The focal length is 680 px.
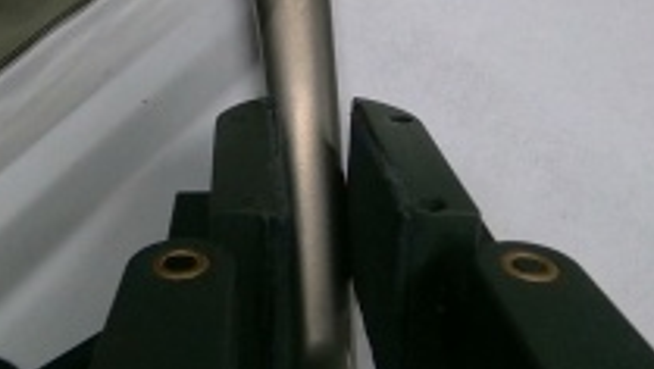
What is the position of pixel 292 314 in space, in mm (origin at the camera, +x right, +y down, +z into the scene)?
(-5, 17, 91)

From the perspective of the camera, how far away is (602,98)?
0.438 feet

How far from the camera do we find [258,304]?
0.077m

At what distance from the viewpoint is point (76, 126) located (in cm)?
11.3

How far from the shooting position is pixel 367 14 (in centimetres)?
13.2

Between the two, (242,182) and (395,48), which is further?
(395,48)

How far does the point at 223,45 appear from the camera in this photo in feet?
0.402

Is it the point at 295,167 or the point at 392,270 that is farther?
the point at 295,167

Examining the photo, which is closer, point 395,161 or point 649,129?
point 395,161

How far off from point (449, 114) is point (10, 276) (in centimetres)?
8.0

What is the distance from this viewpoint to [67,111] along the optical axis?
114mm

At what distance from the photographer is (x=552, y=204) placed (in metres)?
0.124

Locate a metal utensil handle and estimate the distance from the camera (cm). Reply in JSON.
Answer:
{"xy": [289, 23], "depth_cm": 10.9}

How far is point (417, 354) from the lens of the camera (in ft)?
0.257

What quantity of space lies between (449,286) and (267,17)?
0.058 m

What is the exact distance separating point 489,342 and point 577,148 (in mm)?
71

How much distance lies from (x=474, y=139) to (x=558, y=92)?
2.1 cm

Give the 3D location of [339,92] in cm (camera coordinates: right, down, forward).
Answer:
(0.2, -1.5, 10.8)
